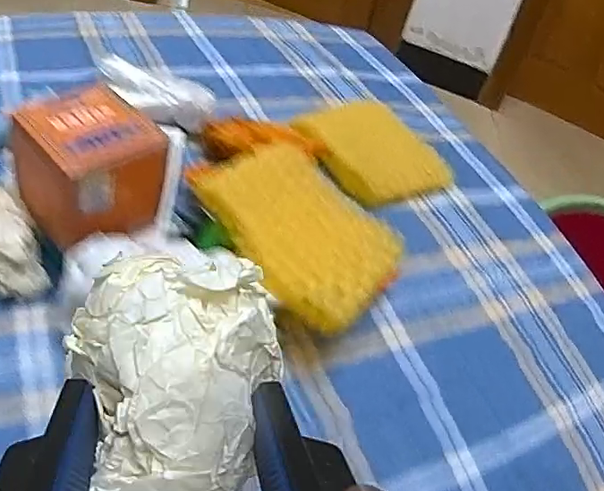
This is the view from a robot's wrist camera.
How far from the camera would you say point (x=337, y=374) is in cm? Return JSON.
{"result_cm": 22.1}
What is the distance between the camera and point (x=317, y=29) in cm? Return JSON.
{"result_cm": 49.2}
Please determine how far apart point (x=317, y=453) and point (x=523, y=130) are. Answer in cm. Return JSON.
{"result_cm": 206.4}
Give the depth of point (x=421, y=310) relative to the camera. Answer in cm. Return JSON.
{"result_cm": 26.2}
